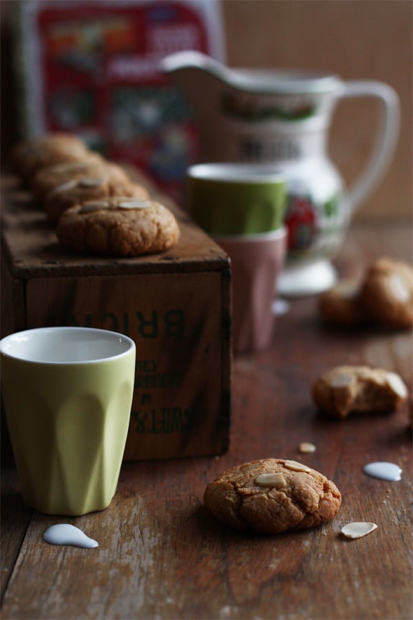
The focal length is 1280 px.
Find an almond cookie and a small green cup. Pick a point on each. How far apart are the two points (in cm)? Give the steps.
Almond cookie: at (272, 497), depth ≈ 59.9 cm
Small green cup: at (236, 198), depth ≈ 79.7 cm
Gap in the image plane ≈ 15.8 cm
Depth gap = 79.7 - 59.9 = 19.8 cm
Straight-line distance = √(gap in the image plane² + depth gap²) = √(15.8² + 19.8²) = 25.3 cm
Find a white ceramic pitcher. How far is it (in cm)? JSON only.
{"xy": [288, 148], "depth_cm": 93.1}
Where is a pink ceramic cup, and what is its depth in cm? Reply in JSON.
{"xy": [253, 284], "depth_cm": 81.5}
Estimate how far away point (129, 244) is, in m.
0.66
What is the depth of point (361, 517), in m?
0.62
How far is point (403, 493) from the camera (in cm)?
63.9
